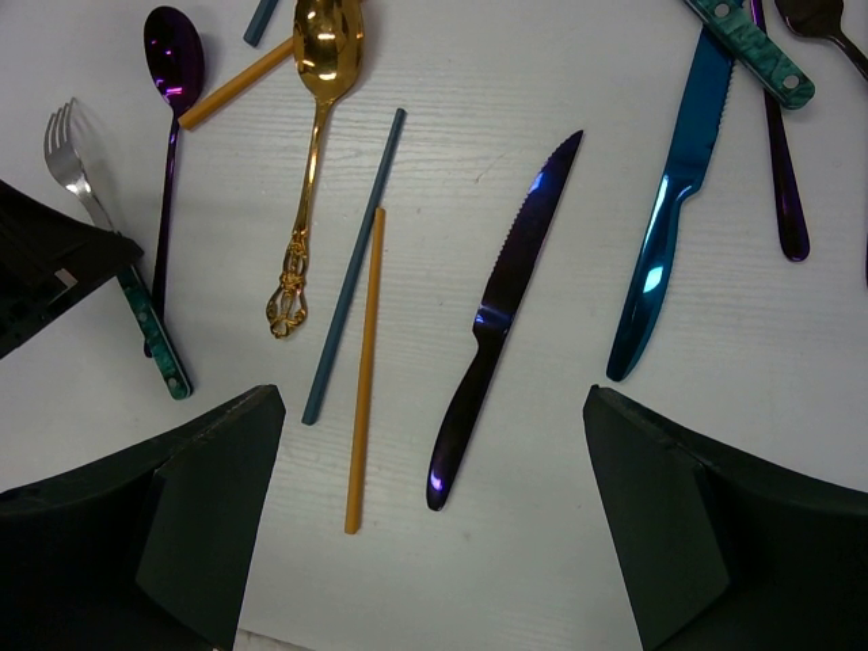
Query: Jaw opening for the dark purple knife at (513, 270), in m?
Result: 0.019 meters
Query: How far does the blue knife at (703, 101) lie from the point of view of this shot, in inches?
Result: 10.0 inches
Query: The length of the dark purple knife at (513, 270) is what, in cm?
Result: 20.0 centimeters
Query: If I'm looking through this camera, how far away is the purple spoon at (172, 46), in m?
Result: 0.301 meters
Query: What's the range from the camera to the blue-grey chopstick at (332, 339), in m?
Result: 0.305 meters
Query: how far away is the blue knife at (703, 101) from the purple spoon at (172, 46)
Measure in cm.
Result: 28.6 centimeters
